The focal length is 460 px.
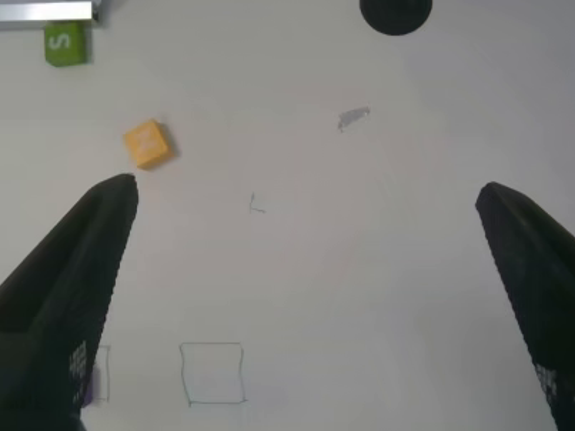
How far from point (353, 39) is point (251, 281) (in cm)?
21.4

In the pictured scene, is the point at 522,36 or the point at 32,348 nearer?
the point at 32,348

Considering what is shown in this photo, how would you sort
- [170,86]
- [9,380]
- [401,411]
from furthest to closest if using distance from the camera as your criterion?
[170,86] > [401,411] > [9,380]

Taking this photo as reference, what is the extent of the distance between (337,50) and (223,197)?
0.501 feet

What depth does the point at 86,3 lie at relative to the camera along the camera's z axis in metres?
0.375

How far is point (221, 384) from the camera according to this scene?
365 millimetres

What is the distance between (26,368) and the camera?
0.074 m

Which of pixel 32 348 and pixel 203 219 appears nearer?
pixel 32 348

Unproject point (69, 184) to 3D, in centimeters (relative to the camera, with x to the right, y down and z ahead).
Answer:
(-18.3, -2.6, 38.0)

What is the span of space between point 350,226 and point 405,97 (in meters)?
0.113

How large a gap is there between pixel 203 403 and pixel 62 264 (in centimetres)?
30.2

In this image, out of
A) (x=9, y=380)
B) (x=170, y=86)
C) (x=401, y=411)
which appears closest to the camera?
(x=9, y=380)

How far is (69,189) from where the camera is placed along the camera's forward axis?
0.380 metres

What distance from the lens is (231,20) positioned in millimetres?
385

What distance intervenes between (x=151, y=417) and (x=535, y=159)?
367 mm

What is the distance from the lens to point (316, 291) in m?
0.368

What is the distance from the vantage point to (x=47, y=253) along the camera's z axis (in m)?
0.097

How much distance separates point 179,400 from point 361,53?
0.316 m

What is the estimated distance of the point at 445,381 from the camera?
0.361 m

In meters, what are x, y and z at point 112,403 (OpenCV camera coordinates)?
(-0.141, 0.151, 0.366)

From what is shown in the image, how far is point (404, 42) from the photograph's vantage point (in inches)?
14.96

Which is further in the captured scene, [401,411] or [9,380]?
[401,411]

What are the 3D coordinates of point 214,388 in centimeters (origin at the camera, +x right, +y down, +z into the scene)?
(-5.8, 13.7, 36.5)
